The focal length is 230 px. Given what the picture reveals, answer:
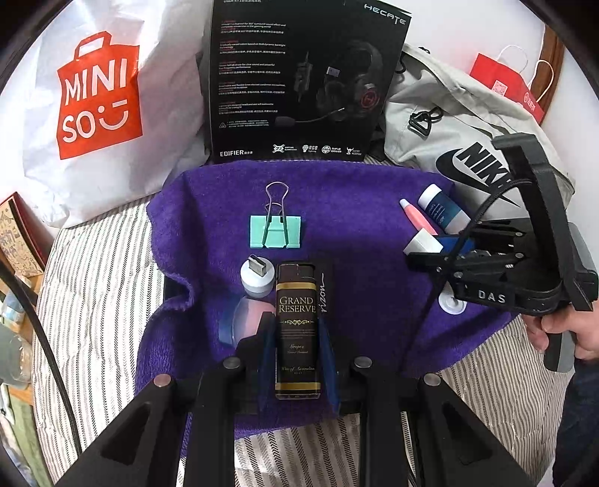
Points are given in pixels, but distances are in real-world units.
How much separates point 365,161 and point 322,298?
244 millimetres

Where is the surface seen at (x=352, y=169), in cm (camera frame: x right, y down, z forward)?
(6.0, -9.6, 22.9)

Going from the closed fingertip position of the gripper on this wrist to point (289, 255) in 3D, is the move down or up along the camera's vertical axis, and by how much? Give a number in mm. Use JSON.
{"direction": "up", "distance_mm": 39}

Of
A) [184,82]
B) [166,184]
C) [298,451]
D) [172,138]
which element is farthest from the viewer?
[166,184]

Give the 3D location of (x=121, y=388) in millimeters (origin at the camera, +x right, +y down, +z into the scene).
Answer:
(-129, 95, 113)

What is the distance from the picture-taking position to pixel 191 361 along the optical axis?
11.3cm

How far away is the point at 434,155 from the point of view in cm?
24.7

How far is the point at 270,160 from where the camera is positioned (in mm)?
269

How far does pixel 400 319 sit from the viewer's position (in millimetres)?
170

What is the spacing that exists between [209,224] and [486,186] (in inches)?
13.62

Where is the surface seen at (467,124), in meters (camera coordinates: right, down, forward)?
(0.239, -0.189, 0.211)

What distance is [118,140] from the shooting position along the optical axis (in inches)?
4.92

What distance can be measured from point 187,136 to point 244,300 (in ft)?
0.596

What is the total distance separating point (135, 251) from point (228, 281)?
10.1cm

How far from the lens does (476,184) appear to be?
231mm

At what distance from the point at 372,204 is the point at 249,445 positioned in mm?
252

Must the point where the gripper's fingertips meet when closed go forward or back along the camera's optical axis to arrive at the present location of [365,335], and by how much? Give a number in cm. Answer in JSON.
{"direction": "forward", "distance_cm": 2.9}

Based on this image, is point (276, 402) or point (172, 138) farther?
point (172, 138)

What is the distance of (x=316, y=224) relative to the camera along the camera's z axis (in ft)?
0.697

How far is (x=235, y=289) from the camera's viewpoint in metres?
0.167

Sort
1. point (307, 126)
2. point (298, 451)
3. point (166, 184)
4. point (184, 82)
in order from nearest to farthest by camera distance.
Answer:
point (298, 451)
point (184, 82)
point (166, 184)
point (307, 126)

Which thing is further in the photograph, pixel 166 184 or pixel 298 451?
pixel 166 184

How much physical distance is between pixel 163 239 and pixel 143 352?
0.264 feet

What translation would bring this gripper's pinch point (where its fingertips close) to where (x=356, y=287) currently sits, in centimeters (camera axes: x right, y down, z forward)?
(5.0, -1.2, 5.1)

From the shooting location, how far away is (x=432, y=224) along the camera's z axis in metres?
0.242

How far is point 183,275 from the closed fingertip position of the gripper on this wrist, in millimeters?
74

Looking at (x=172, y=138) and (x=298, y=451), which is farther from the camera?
(x=172, y=138)
